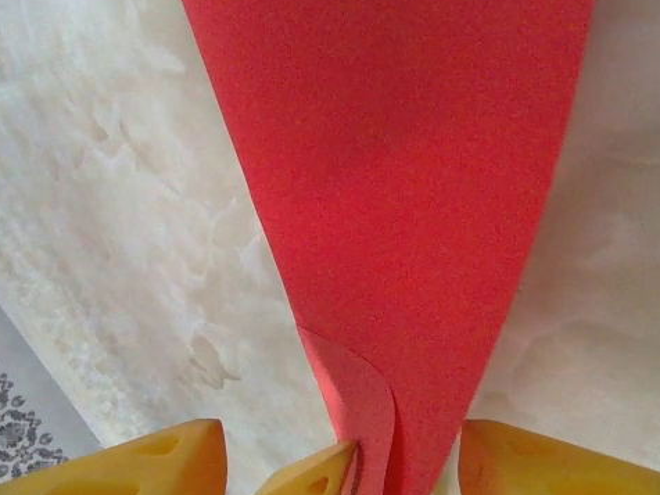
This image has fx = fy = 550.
[request] depth from camera for the paper at (409, 137)
I need it in meters. Answer in JSON.
[reply] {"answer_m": 0.100}
[request] How far into the scene is point (635, 122), counting from the camera? I need it in meters. Answer in JSON.
[reply] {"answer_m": 0.075}
[request] distance from camera to point (51, 108)? I need it in meters. Answer in JSON.
[reply] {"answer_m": 0.224}
[request] By what amount is point (33, 454) deeper than point (569, 474)? I need it in meters. Answer in JSON.
[reply] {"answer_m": 0.615}
[request] In this picture, how far from the camera is point (264, 0)? I need it in meters. Answer in JSON.
[reply] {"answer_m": 0.108}
[request] Which one is farther, camera-wise: point (61, 54) or point (42, 136)? Answer in JSON.
[reply] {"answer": "point (42, 136)"}
